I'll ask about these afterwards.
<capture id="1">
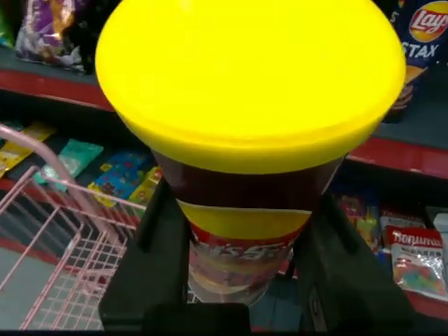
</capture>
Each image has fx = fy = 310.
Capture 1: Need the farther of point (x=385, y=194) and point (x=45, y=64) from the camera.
That would be point (x=385, y=194).
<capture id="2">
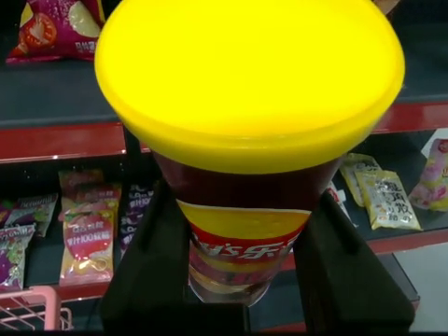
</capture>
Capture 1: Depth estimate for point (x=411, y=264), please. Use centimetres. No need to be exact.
It's about 74 centimetres away.
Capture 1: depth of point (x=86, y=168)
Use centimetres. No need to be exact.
That's 99 centimetres.
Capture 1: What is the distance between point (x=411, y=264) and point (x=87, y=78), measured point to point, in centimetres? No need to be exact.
Straight line: 85 centimetres.
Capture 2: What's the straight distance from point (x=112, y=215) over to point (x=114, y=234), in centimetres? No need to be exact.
~5 centimetres
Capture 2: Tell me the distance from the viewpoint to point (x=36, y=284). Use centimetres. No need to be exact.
About 60 centimetres from the camera.
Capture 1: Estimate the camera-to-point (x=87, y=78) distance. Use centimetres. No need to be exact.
Roughly 60 centimetres from the viewpoint.
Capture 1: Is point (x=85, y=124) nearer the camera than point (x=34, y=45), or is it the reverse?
Point (x=34, y=45) is the nearer one.
